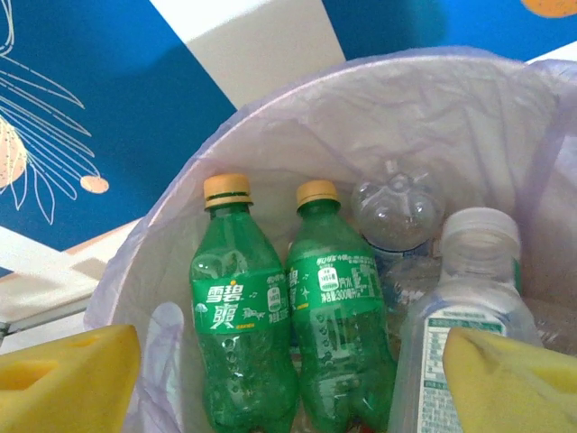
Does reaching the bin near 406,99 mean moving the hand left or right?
right
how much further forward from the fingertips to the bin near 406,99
~15 centimetres
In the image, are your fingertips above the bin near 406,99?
no
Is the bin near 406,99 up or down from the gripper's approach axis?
up
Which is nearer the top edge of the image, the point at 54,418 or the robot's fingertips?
the robot's fingertips
